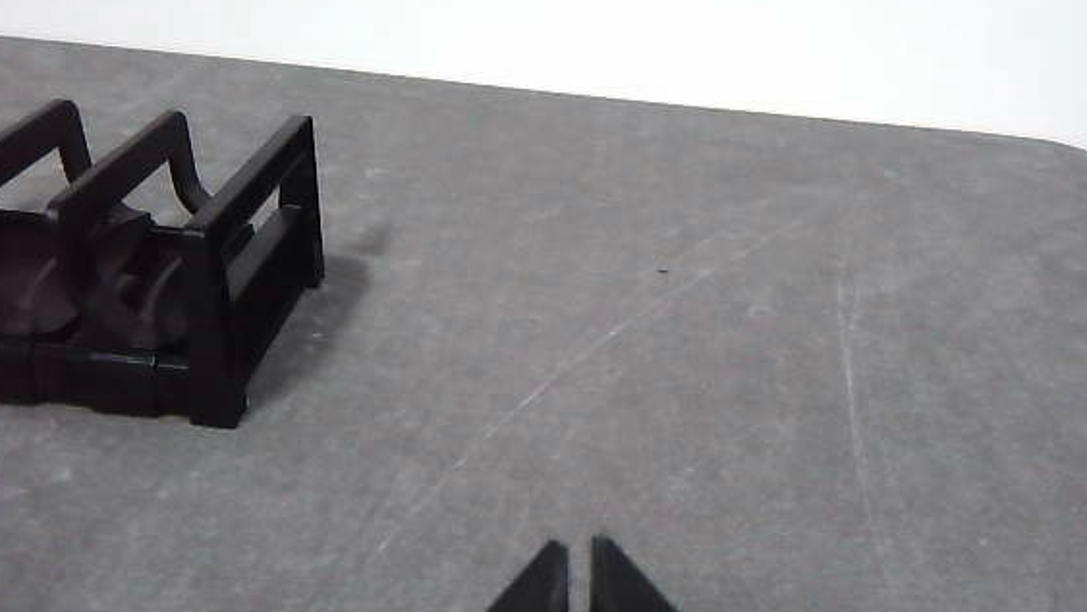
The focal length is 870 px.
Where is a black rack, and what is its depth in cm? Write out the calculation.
Location: (99, 306)
Endpoints: (120, 412), (138, 134)
Apparent size = sqrt((138 - 120)^2 + (412 - 134)^2) = 279 px
Physical size: about 10.7 cm
Depth = focal length * physical size / apparent size = 870 * 10.7 / 279 = 33.4 cm
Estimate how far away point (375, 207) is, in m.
0.482
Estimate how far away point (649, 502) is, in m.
0.306
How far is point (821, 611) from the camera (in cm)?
27.2
